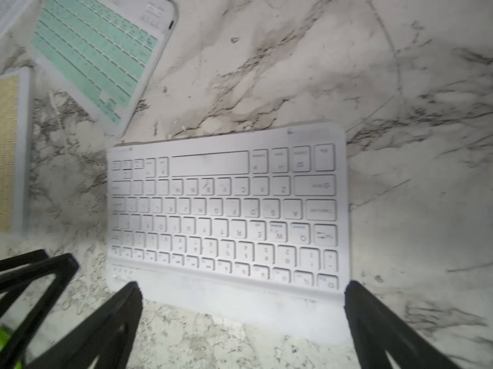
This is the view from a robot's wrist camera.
Query: What lateral correction lines the TCP up with the mint green keypad? Give it in mm.
Result: left by 195
Query: What is the depth value of the mint green keypad? Give it in mm. Just the number.
Result: 271
